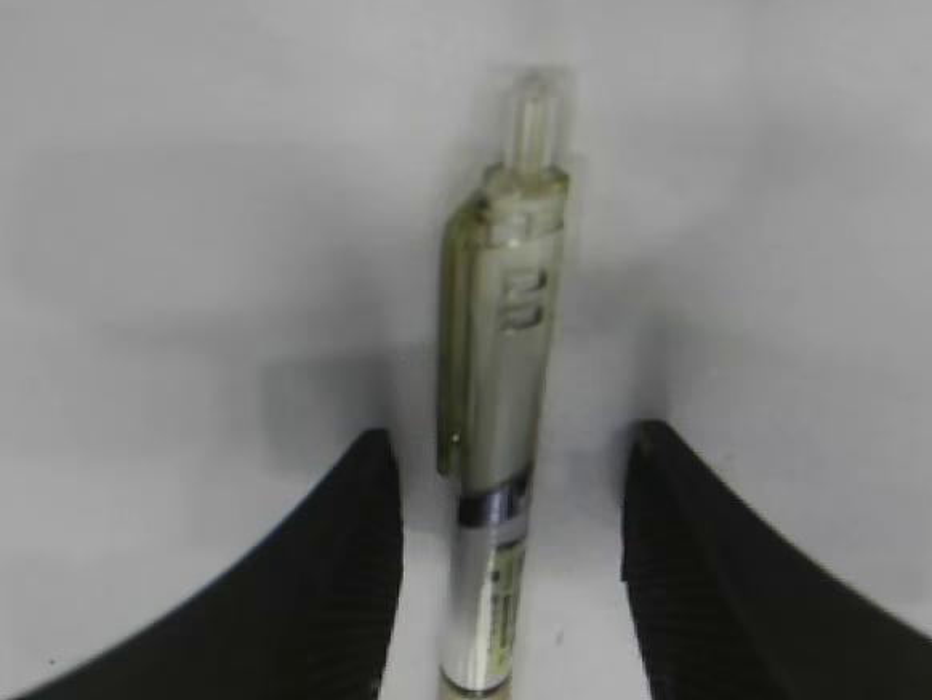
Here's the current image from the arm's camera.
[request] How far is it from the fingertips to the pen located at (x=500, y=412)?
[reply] 0.7 in
